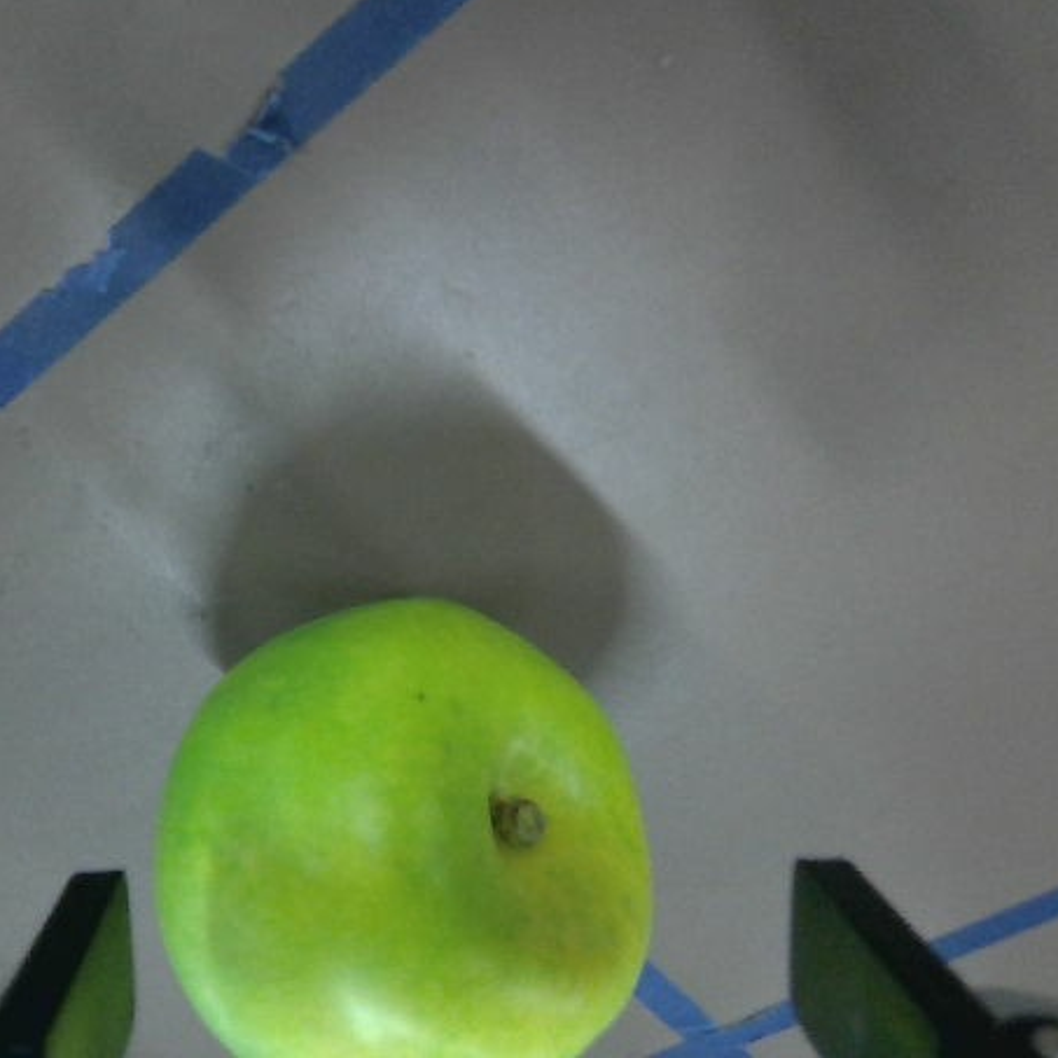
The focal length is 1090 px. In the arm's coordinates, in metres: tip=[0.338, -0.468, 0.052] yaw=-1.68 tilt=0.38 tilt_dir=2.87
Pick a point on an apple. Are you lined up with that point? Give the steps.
Apple: at (402, 853)
Where the gripper would land: (453, 888)
Gap right in the picture ≈ -0.007 m
Gap up in the picture ≈ 0.010 m
Picture right, in the arm's axes = (cos(yaw), sin(yaw)) = (cos(-1.68), sin(-1.68)) = (-0.109, -0.994)
Picture up, in the arm's axes = (-sin(yaw), cos(yaw)) = (0.994, -0.109)
Move = gap right · picture right + gap up · picture up = -0.007 · (-0.109, -0.994) + 0.010 · (0.994, -0.109) = (0.011, 0.006) m
Target = tip + move = (0.338, -0.468) + (0.011, 0.006) = (0.349, -0.462) m
Distance to move = √(0.011² + 0.006²) = 0.013 m
Lined up (within 0.02 m)? 0.013 < 0.02, so yes
